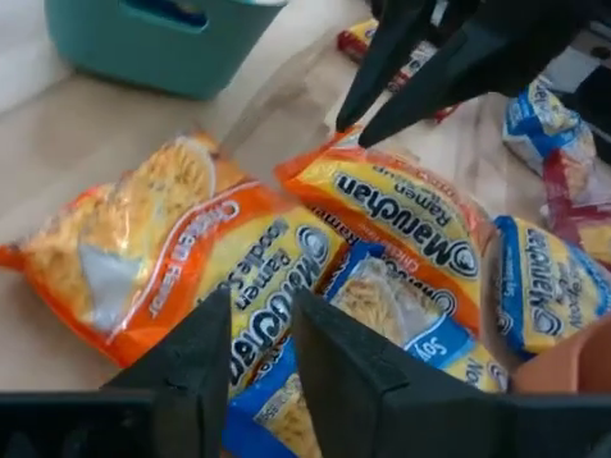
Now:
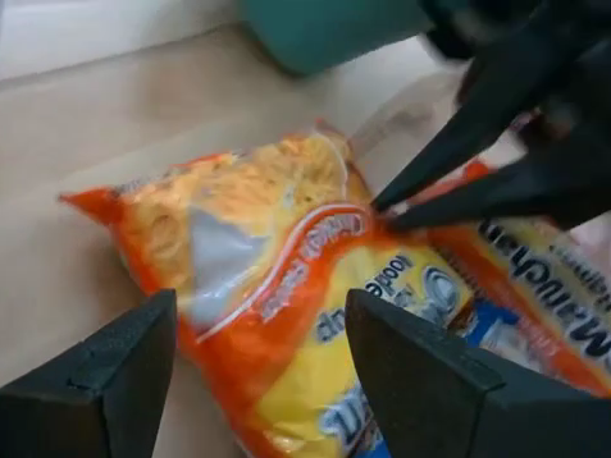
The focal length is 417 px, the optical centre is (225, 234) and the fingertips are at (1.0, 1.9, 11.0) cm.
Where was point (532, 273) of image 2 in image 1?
[386, 210]
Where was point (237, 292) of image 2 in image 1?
[128, 299]
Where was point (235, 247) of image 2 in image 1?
[119, 266]
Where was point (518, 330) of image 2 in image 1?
[385, 258]
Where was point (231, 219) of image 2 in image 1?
[110, 248]
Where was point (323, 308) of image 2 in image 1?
[199, 294]
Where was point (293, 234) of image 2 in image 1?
[167, 242]
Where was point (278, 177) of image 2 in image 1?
[150, 193]
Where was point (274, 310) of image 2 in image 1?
[160, 304]
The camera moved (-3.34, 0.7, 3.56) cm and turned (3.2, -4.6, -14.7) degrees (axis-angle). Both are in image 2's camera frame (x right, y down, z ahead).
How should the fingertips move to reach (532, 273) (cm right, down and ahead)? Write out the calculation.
Same point in image 1: (386, 210)
Lens distortion: small
With the camera's turn undone = (386, 210) rotated by (-3.2, 4.6, 14.7) degrees = (423, 280)
Disparity in x = 423 − 532 = -109 px
Pixels from centre = 423 − 225 = 198 px
Depth = (focal length × move right − pixels from centre × move ahead) ÷ disparity = (417 × (-3.34) − 198 × 3.56) ÷ (-109) = (-1392.78 − 704.88) ÷ (-109) = -2097.66 ÷ (-109) = 19.2 cm
Right of the camera ≈ 14.3 cm
Down from the camera ≈ 1.8 cm
Offset = (right, down, depth) − fingertips = (14.3, 1.8, 19.2) − (1.0, 1.9, 11.0) = (13.3, -0.1, 8.2) cm
Would closing now pinch that exact spot? no
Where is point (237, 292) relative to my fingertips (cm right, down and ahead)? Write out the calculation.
Same point in image 1: (128, 299)
Lens distortion: small
With the camera's turn undone = (128, 299) rotated by (-3.2, 4.6, 14.7) degrees = (146, 299)
Disparity in x = 146 − 237 = -91 px
Pixels from centre = 146 − 225 = -79 px
Depth = (focal length × move right − pixels from centre × move ahead) ÷ disparity = (417 × (-3.34) − (-79) × 3.56) ÷ (-91) = (-1392.78 − (-281.24)) ÷ (-91) = -1111.54 ÷ (-91) = 12.2 cm
Right of the camera = (x − centre x) × depth ÷ focal length = (237 − 225) × 12.2 ÷ 417 = 0.4 cm
Down from the camera = (y − centre y) × depth ÷ focal length = (292 − 234) × 12.2 ÷ 417 = 1.7 cm
Offset = (right, down, depth) − fingertips = (0.4, 1.7, 12.2) − (1.0, 1.9, 11.0) = (-0.6, -0.2, 1.2) cm
Would closing now pinch that exact spot? maybe
